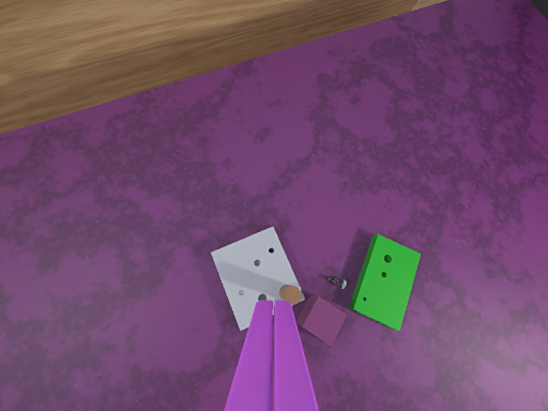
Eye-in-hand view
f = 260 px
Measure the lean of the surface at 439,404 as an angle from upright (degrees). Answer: approx. 90 degrees
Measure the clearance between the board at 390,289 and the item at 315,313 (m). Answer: approx. 0.017 metres
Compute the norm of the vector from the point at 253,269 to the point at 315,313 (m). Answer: approx. 0.089 metres
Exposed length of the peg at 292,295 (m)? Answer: approx. 0.043 metres
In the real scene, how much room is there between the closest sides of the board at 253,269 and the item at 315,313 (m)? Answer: approx. 0.006 metres
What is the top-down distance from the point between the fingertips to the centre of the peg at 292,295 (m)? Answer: approx. 0.038 metres
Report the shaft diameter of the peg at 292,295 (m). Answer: approx. 0.019 metres
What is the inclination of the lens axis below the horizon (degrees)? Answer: approx. 74 degrees
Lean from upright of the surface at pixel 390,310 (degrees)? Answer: approx. 90 degrees
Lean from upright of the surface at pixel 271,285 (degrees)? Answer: approx. 90 degrees
